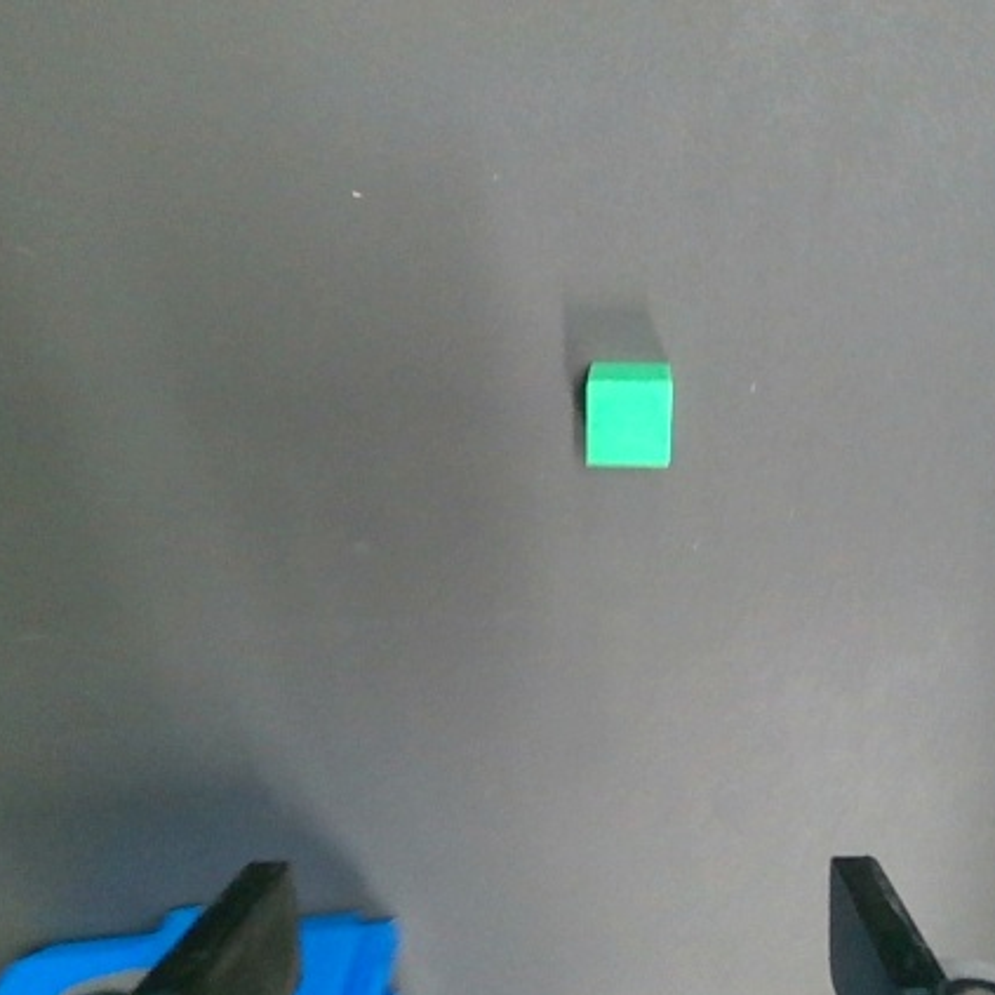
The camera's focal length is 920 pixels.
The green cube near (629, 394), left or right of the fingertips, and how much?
Right 1.2 cm
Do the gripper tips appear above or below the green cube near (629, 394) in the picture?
Below
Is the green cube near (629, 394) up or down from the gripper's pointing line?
Up
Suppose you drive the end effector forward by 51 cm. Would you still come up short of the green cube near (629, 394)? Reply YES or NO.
NO
